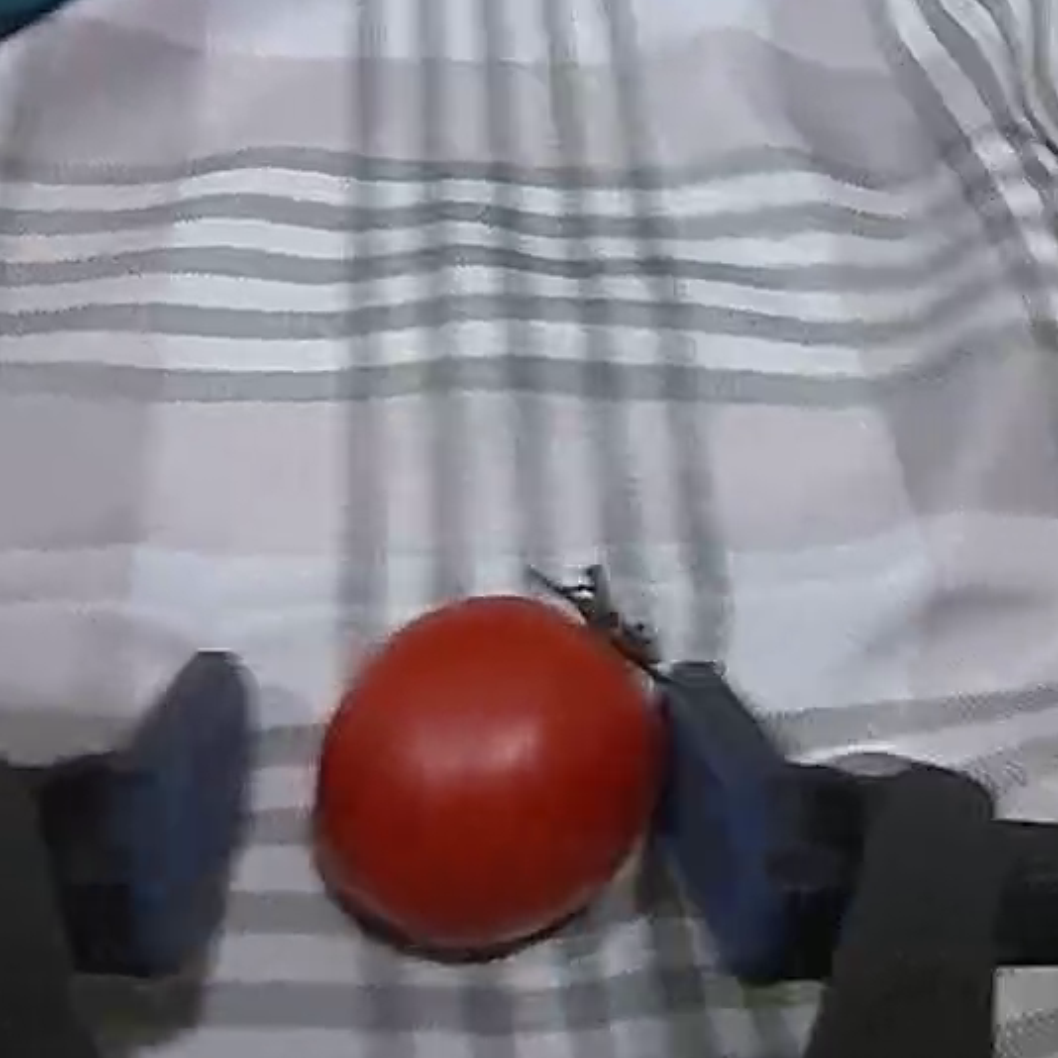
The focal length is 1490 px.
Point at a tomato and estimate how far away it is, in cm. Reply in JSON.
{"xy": [492, 763], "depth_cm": 12.6}
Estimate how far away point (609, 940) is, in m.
0.149
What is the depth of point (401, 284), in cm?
20.8
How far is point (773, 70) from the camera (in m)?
0.239
